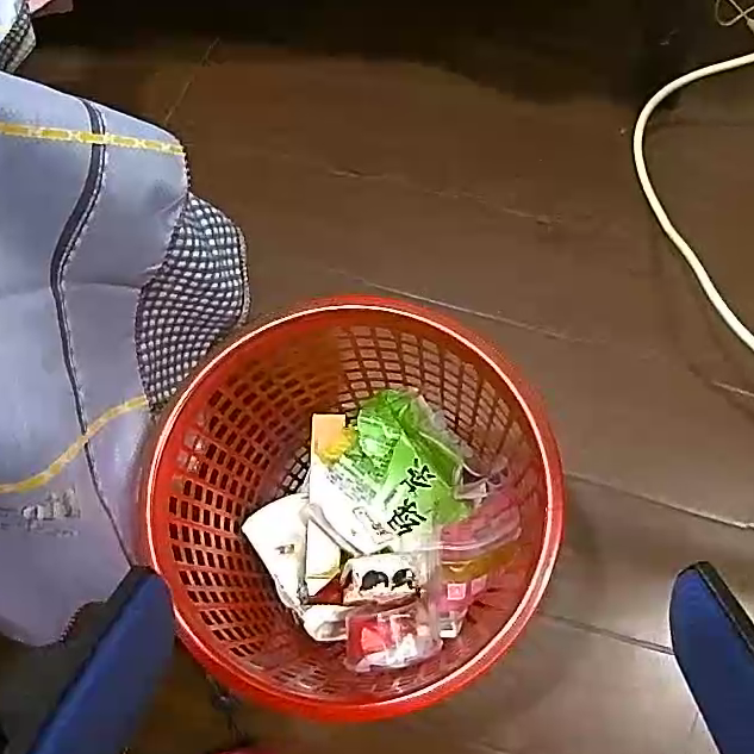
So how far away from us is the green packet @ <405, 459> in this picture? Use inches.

~17.1 in

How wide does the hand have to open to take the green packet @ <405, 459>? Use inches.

~3.4 in

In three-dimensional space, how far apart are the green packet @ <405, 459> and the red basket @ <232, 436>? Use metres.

~0.103 m

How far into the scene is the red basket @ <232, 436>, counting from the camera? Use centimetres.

~41.7 cm

